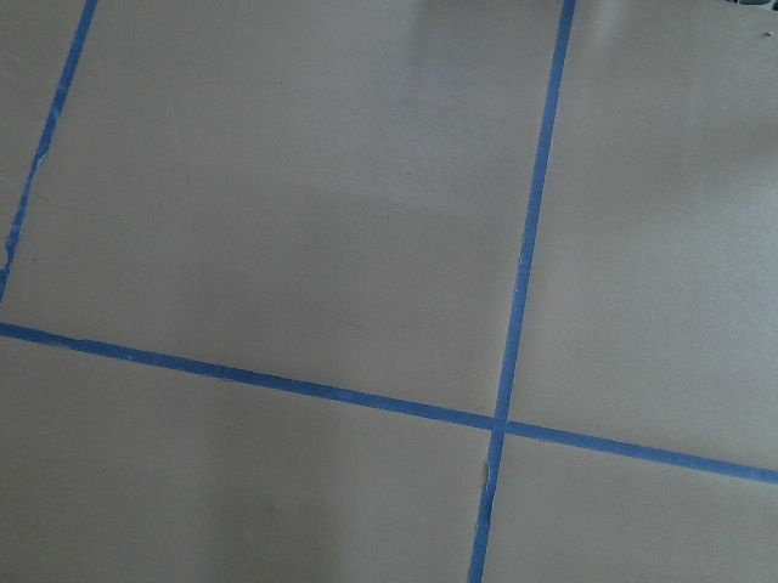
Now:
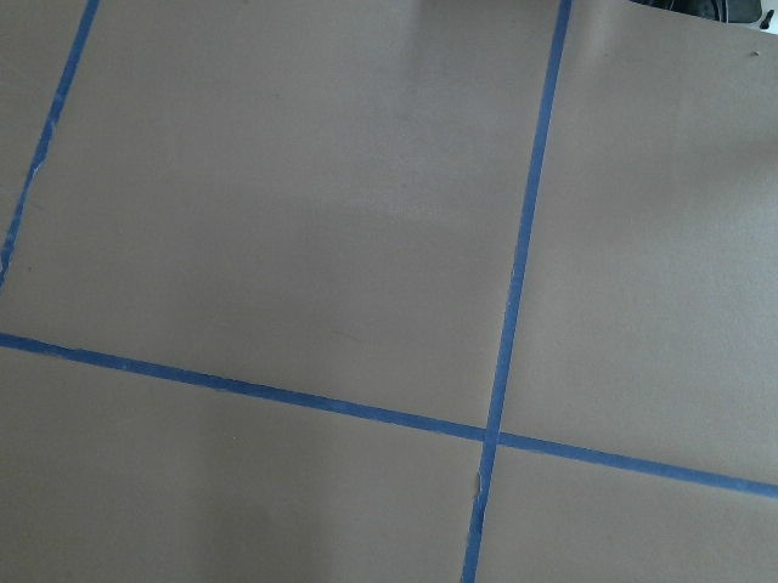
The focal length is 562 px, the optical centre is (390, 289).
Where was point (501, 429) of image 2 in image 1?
[509, 418]
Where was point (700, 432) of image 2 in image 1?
[712, 420]
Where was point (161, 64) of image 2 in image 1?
[163, 53]
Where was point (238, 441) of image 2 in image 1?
[245, 431]
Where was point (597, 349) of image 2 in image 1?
[606, 336]
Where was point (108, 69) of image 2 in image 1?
[110, 58]
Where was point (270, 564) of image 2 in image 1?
[278, 553]
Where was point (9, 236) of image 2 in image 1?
[14, 227]
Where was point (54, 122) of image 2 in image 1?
[57, 112]
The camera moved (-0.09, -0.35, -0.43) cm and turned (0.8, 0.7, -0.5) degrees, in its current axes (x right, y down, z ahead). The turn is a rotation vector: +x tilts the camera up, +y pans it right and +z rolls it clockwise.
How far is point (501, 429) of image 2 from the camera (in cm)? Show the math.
Match in image 1: (509, 418)
Lens distortion: small
Without the rotation = (509, 418) rotated by (-0.8, -0.7, 0.5) degrees = (501, 427)
Shift in y = 427 - 429 = -2 px, too small to triangulate
Depth by eye: about 43.9 cm
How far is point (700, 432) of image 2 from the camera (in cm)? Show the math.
Match in image 1: (712, 420)
Lens distortion: small
Without the rotation = (712, 420) rotated by (-0.8, -0.7, 0.5) degrees = (703, 430)
Shift in x = 703 - 700 = 3 px, too small to triangulate
Depth by eye: about 44.7 cm
